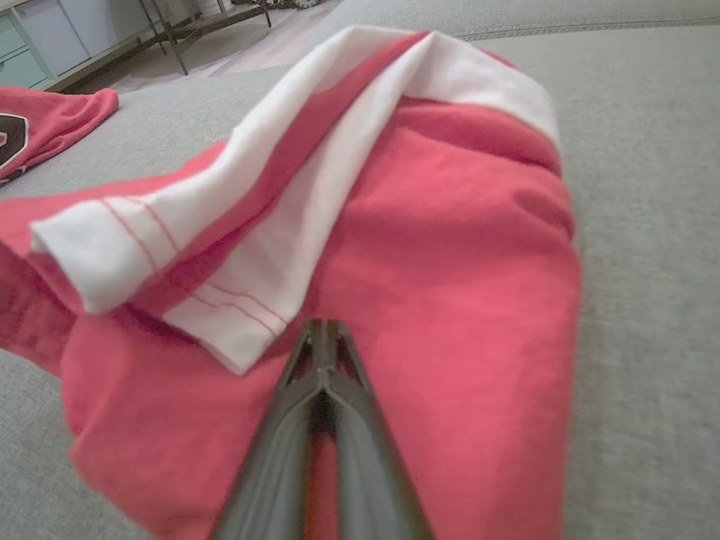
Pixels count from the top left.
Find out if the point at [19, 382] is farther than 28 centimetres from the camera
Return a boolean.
false
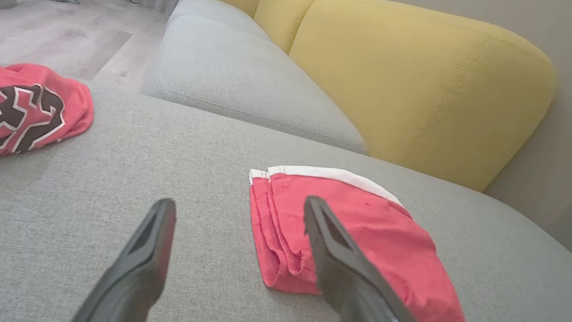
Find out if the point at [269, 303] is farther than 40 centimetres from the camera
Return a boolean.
false
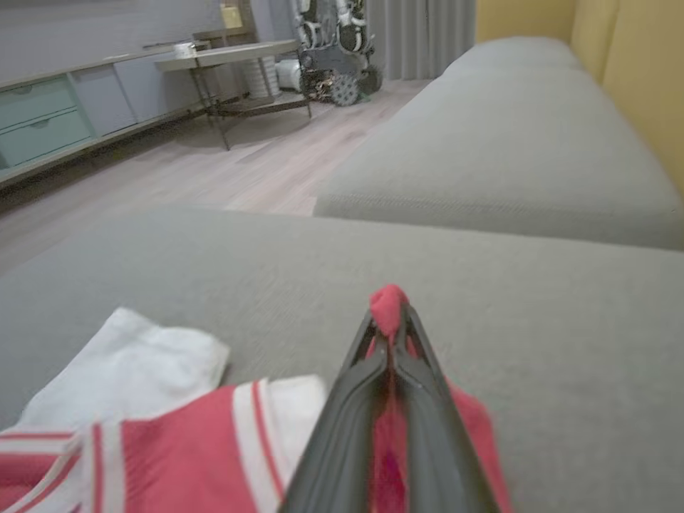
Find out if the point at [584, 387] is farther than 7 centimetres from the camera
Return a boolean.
true
